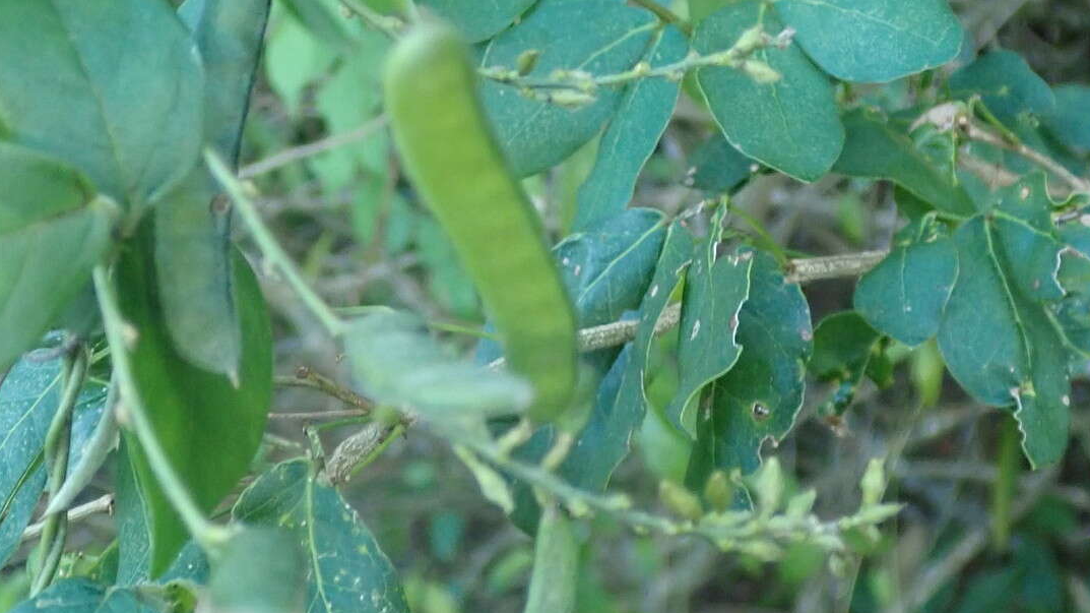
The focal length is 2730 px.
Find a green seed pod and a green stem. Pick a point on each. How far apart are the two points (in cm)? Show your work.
Green seed pod: at (484, 208), depth ≈ 32.9 cm
Green stem: at (146, 425), depth ≈ 36.0 cm
Difference across the image ≈ 5.1 cm
Depth difference = 36.0 - 32.9 = 3.1 cm
Total distance = √(difference across the image² + depth difference²) = √(5.1² + 3.1²) = 6.0 cm
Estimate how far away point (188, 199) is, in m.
0.38
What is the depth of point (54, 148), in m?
0.38
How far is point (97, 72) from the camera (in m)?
0.39
